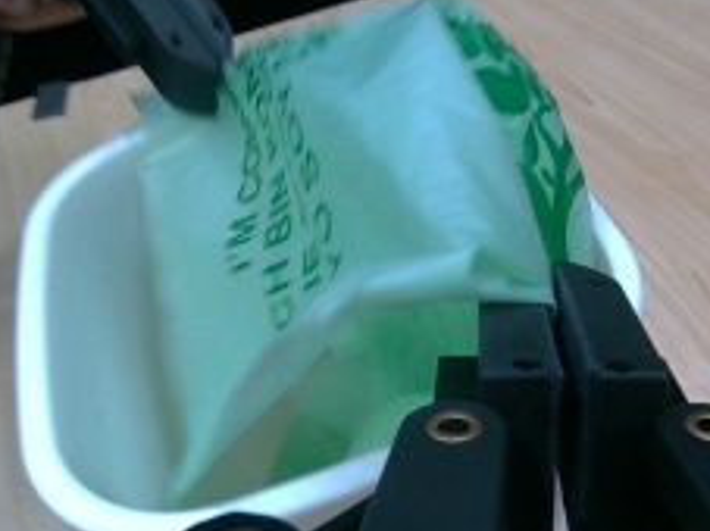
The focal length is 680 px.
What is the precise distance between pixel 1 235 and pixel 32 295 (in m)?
0.307

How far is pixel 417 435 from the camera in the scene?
70 mm

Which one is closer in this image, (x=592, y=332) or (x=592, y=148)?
(x=592, y=332)

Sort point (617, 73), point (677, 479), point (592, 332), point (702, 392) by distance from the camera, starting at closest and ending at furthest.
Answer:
point (677, 479) < point (592, 332) < point (702, 392) < point (617, 73)

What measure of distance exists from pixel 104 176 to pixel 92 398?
0.213ft

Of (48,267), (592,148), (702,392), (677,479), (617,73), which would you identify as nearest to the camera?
(677,479)

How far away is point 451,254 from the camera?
10.2cm

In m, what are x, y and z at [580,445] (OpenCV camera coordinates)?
(0.026, 0.021, 0.075)

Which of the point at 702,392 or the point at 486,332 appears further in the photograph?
the point at 702,392

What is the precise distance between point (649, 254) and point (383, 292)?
278 millimetres

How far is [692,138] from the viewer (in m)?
0.403

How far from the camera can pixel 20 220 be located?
17.53 inches

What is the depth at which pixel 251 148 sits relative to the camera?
0.556 feet

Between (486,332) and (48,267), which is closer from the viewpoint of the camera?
(486,332)

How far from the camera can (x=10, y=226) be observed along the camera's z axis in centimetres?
44.2

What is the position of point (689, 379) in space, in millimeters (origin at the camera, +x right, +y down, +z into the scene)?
(151, 52, 286)

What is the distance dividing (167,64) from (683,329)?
25.3cm

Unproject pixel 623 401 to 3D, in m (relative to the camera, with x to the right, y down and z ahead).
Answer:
(0.030, 0.015, 0.072)

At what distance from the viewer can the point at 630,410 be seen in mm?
72

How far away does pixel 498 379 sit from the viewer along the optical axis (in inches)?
3.01

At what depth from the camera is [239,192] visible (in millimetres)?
170

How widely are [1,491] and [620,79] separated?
16.93 inches

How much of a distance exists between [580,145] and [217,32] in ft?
0.960
